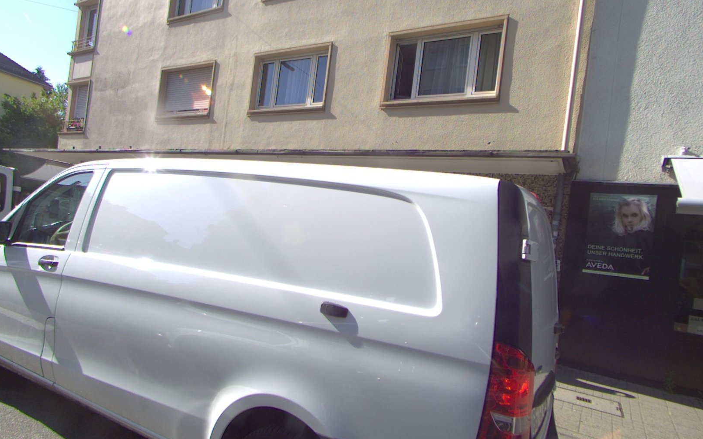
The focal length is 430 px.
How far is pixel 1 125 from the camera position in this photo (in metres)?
39.3

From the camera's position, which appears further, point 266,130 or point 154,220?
point 266,130

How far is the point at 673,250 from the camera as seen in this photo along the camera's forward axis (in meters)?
6.12

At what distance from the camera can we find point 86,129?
1437 cm

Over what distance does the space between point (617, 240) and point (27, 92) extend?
50.5 metres

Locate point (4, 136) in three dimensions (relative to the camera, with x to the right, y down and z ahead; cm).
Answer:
(-2857, -656, 3503)

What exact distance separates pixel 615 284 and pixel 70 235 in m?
6.89

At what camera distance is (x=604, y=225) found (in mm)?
6596

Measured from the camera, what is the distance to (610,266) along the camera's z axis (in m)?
6.49

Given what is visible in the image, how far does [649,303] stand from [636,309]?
0.62ft

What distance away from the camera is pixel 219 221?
230 cm

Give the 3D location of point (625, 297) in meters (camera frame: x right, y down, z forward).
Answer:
(4.04, 1.11, 6.35)

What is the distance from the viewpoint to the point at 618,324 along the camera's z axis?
6.34m

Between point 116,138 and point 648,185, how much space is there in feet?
45.5

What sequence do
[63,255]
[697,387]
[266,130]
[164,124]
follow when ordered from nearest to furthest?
[63,255] < [697,387] < [266,130] < [164,124]

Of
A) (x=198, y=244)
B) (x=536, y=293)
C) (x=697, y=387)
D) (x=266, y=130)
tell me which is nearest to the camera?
(x=536, y=293)

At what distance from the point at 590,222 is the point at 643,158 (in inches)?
44.7

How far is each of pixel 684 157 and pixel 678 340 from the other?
244 centimetres

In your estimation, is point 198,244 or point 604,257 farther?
point 604,257

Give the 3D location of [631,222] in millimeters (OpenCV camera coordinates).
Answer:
(4141, 52, 6439)

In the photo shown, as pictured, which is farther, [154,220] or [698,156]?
[698,156]

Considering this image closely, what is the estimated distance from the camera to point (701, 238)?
13.0 meters

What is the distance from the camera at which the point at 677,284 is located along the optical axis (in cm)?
605
